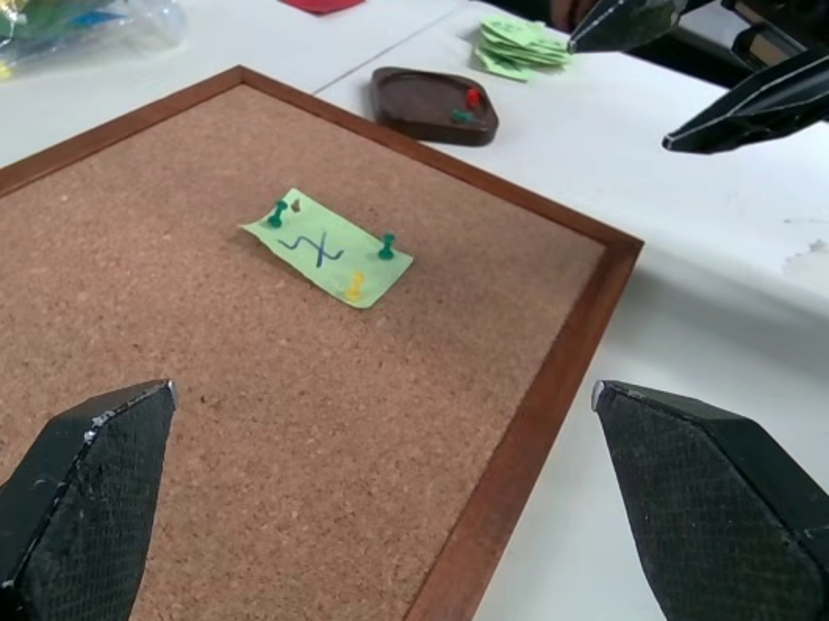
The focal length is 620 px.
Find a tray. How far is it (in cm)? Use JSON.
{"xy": [434, 107], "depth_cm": 44.2}
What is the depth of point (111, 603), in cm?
7.5
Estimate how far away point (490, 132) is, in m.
0.43
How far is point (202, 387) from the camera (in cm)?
24.3
